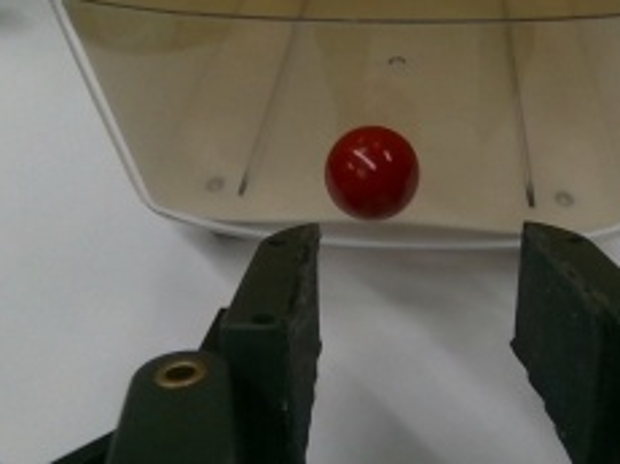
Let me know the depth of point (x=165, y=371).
7.0 cm.
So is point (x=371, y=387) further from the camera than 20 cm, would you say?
No.
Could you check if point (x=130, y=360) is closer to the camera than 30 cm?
Yes.
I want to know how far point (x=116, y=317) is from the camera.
16.0 cm.
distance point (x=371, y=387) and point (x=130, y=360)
6.1 cm.
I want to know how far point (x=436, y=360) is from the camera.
14.0 cm.
